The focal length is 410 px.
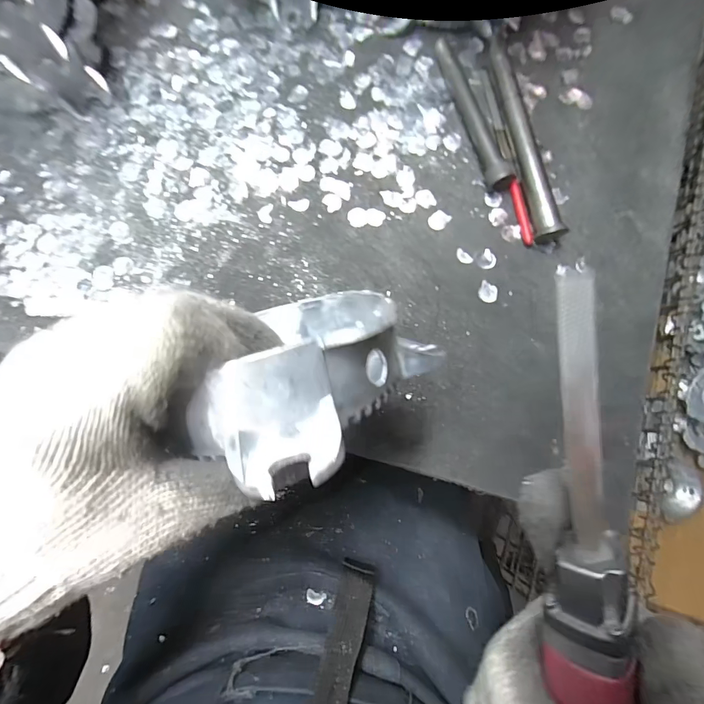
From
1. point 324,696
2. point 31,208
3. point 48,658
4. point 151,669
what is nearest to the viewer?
point 48,658

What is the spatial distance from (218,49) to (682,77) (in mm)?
430

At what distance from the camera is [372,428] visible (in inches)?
12.23

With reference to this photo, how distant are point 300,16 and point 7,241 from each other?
0.33 m

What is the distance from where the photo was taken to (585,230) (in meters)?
0.35

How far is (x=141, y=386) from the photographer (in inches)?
4.83

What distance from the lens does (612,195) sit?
355 mm

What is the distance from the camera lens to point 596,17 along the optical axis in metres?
0.39

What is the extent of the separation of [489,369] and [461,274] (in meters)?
0.08

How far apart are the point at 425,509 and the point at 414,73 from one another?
16.09 inches

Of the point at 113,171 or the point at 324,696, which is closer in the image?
the point at 324,696

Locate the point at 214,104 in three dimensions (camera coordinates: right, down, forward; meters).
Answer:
(-0.124, -0.223, 0.367)

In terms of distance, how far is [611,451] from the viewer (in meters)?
0.31

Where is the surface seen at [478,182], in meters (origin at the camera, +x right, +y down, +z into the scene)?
(0.109, -0.147, 0.353)

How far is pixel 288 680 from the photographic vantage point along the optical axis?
0.882 feet

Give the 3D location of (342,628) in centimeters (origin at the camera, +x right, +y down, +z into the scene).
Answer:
(-0.7, 18.7, 27.5)

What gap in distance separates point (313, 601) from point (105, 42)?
52.1 cm

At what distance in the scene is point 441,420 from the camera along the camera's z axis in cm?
31.6

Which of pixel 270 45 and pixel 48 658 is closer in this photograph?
pixel 48 658

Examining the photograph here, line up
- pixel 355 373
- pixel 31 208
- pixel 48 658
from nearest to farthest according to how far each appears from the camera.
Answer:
1. pixel 355 373
2. pixel 48 658
3. pixel 31 208

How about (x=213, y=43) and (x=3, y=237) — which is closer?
(x=3, y=237)

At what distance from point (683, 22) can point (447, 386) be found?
1.412ft

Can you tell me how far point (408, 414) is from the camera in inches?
12.44
